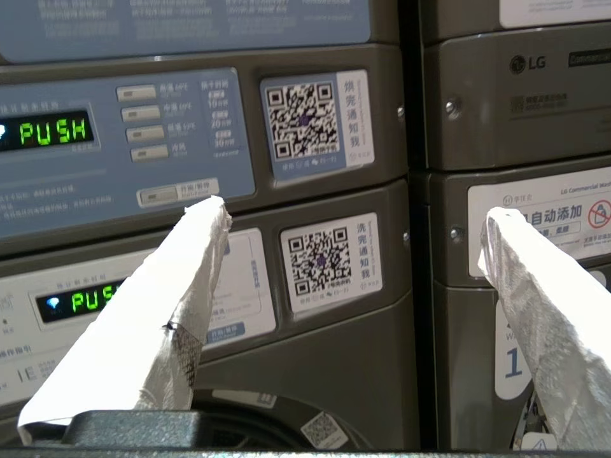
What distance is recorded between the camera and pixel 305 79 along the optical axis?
0.375 m

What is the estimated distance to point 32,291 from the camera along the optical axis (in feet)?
1.107

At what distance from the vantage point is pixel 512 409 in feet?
1.614

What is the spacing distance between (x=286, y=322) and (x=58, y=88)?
0.916 ft

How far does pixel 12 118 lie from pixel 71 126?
0.127ft

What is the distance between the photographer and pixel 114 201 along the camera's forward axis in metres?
0.343

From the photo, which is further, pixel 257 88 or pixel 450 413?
pixel 450 413

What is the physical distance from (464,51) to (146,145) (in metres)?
0.296

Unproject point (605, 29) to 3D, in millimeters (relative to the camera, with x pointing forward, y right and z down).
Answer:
(393, 293, -195)

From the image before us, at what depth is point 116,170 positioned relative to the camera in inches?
13.39

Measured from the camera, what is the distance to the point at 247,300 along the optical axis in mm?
403

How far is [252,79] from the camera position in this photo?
0.361m

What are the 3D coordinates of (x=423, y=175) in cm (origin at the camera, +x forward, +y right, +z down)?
(44.7, 12.8, -5.8)

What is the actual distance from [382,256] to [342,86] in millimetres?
175

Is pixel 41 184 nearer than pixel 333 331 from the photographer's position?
Yes

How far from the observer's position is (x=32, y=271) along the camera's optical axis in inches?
13.19

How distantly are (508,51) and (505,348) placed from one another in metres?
0.320

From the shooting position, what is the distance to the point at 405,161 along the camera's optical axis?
1.438 ft

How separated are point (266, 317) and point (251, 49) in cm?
24.7

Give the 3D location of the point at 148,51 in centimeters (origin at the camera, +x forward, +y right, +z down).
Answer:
(33.2, -12.4, -14.0)
